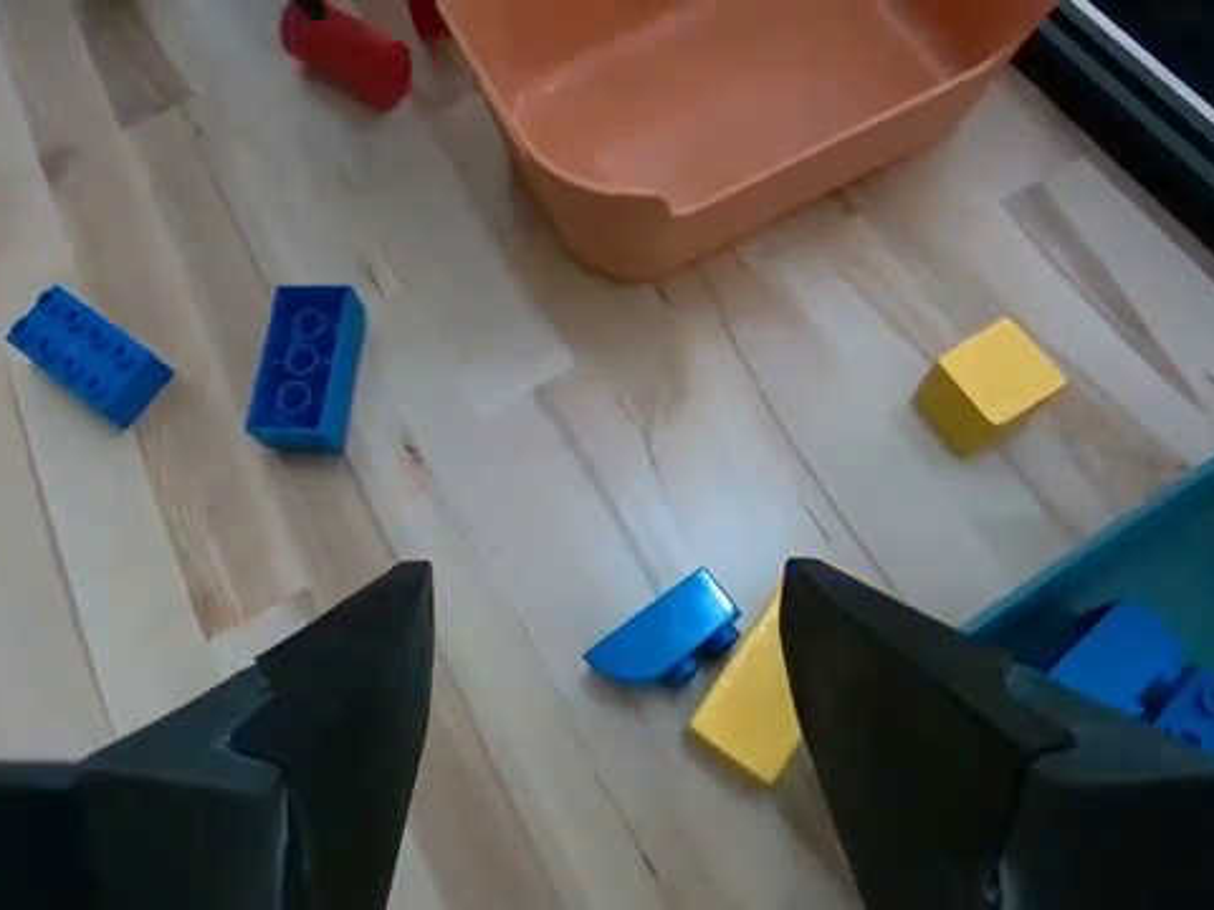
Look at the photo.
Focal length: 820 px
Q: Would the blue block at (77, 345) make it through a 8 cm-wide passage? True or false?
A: True
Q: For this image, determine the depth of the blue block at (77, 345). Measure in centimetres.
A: 34.0 cm
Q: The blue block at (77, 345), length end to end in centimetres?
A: 6.7 cm
